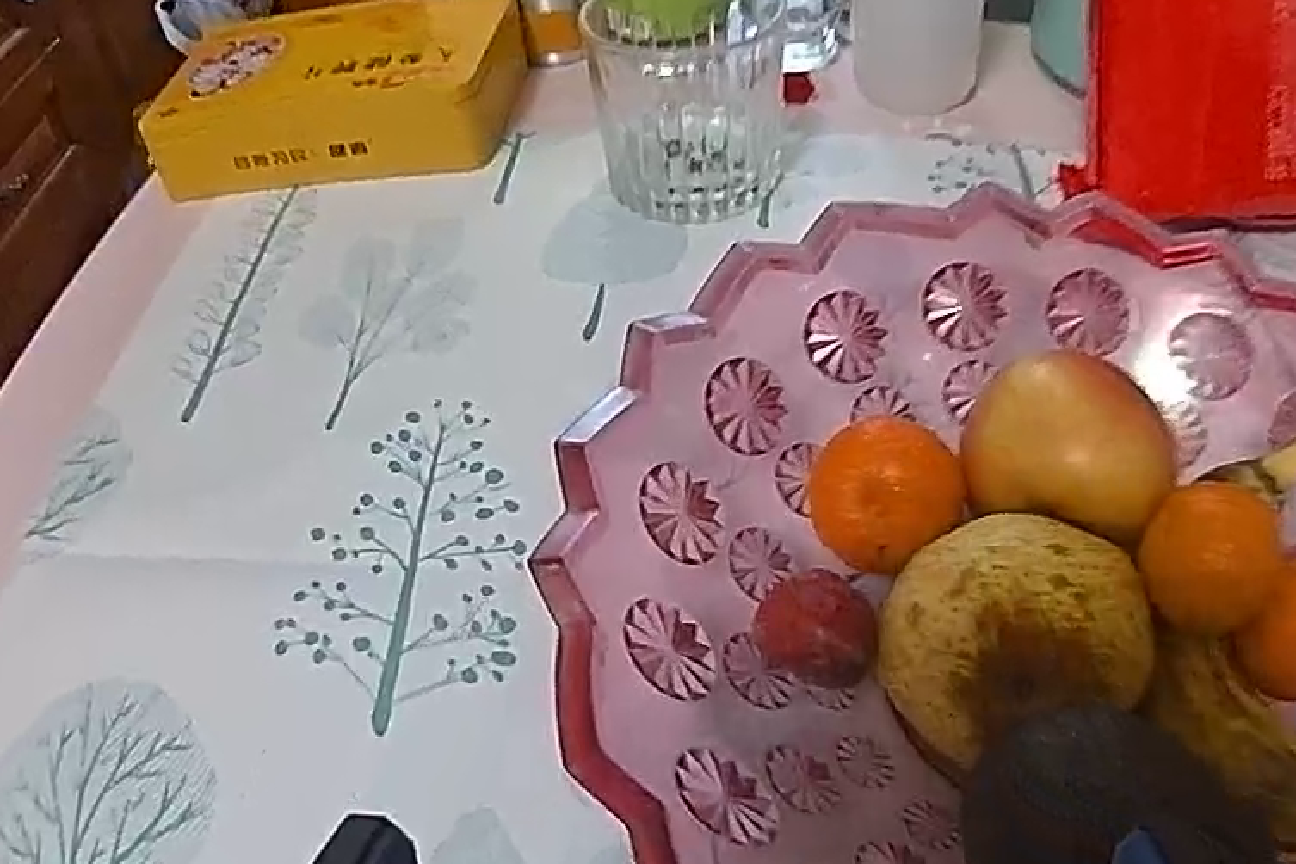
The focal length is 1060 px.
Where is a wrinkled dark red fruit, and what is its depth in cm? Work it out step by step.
Pixel: (820, 627)
Edge pixels: (762, 602), (874, 650)
Size in the image = √((874 - 762)² + (650 - 602)²) = 122 px
Real size ≈ 3.2 cm
Distance = focal length · real size / size in the image = 1060 · 3.2 / 122 = 27.8 cm
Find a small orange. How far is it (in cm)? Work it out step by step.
Pixel: (887, 487)
Edge pixels: (822, 538), (942, 441)
Size in the image = √((942 - 822)² + (538 - 441)²) = 154 px
Real size ≈ 4.4 cm
Distance = focal length · real size / size in the image = 1060 · 4.4 / 154 = 30.3 cm
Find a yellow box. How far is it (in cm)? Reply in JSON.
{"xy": [408, 83], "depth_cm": 42.6}
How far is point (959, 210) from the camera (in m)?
0.331
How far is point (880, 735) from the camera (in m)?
0.295
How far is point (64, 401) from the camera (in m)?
0.392
